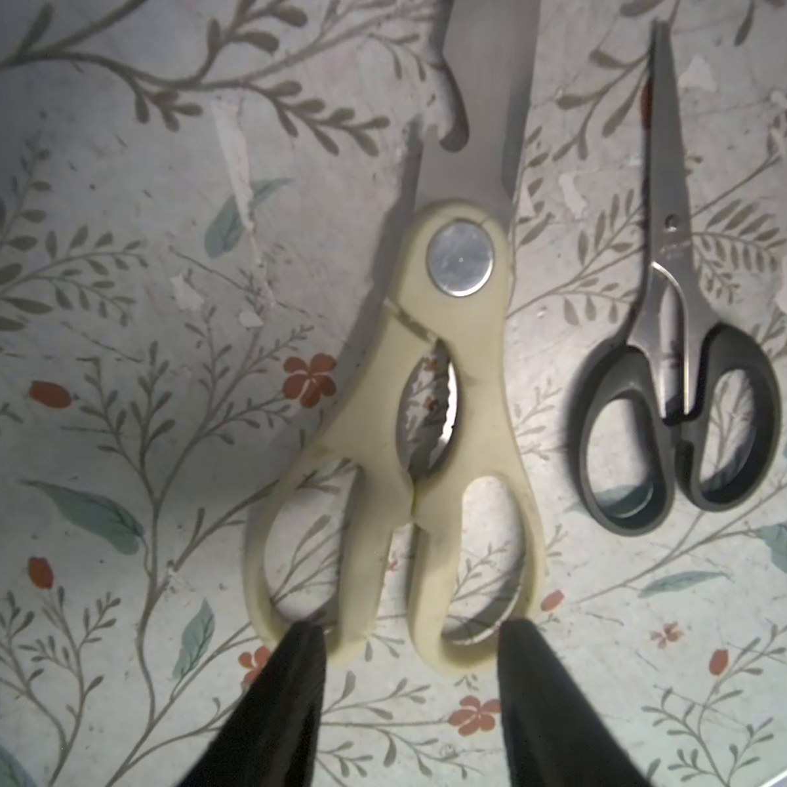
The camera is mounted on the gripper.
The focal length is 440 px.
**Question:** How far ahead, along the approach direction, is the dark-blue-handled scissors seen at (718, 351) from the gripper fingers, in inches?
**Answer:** 1.7 in

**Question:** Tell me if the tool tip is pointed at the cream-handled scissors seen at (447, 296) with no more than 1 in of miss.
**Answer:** No

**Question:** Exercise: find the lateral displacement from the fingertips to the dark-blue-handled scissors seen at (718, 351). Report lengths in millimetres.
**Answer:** Right by 81 mm

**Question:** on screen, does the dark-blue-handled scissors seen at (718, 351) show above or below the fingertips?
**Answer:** Above

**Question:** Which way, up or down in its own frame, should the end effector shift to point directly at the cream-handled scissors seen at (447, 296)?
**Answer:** Up

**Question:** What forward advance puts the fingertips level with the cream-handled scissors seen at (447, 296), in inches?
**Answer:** 1.6 in

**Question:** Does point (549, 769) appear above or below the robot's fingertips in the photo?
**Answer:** Below

